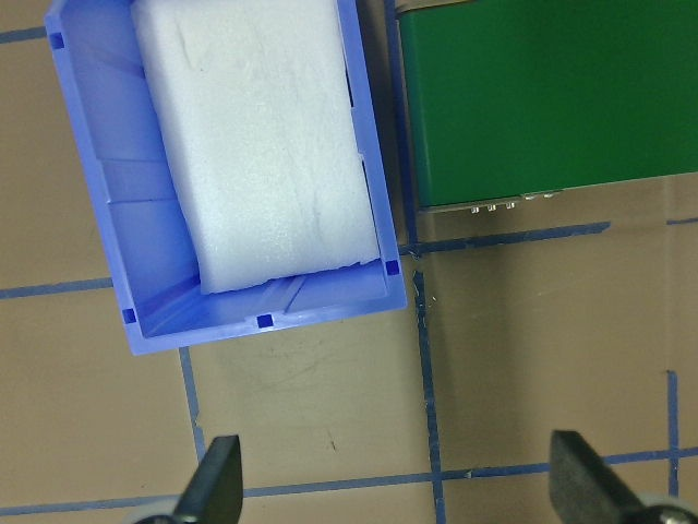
**Report the depth value at the surface at (x=167, y=241). Round it. Answer in a sentence.**
The surface at (x=167, y=241) sits about 42 cm away.

**Report the depth value at the surface at (x=400, y=298). Round it. Answer in a sentence.**
The surface at (x=400, y=298) sits about 35 cm away.

**Report the depth value at the surface at (x=124, y=138). Round it. Answer in a sentence.**
The surface at (x=124, y=138) sits about 39 cm away.

**Report the depth value at the surface at (x=128, y=142). Round it. Answer in a sentence.**
The surface at (x=128, y=142) sits about 39 cm away.

**Report the depth value at the surface at (x=664, y=408). Round it. Answer in a sentence.**
The surface at (x=664, y=408) sits about 50 cm away.

**Report the depth value at the surface at (x=163, y=438). Round it. Answer in a sentence.**
The surface at (x=163, y=438) sits about 52 cm away.

**How far off is the surface at (x=444, y=417) from whoever took this picture? Round it. Tell me briefly.**
51 cm or so.

